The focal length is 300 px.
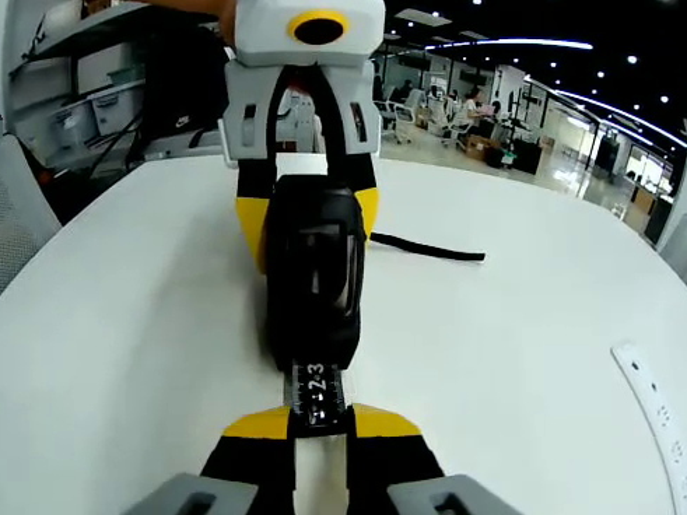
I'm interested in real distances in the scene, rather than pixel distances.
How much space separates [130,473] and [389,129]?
192.41 inches

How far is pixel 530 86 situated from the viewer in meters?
4.182

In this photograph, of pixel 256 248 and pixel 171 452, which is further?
pixel 256 248

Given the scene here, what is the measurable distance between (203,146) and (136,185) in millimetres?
601

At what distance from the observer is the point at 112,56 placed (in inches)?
58.00

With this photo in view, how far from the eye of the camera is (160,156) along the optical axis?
32.55 inches

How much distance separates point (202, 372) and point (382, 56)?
6.276 m

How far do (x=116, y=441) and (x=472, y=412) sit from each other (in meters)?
0.188

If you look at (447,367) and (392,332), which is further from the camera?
(392,332)

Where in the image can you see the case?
[315,266]

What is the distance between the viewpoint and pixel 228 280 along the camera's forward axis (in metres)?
0.204

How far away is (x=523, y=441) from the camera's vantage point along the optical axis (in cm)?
11.8

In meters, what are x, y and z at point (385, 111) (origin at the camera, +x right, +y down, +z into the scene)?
(0.682, -2.296, 4.226)

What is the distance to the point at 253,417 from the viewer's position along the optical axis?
8.8 centimetres

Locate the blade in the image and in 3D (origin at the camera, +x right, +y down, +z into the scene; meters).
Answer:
(315, 398), at (-0.012, 0.062, 0.120)

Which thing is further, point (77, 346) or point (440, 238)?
point (440, 238)

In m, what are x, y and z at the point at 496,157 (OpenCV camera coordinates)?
(2.338, -1.530, 3.913)

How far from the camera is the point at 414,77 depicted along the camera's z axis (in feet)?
16.442

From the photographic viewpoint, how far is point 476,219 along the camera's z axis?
1.129 ft
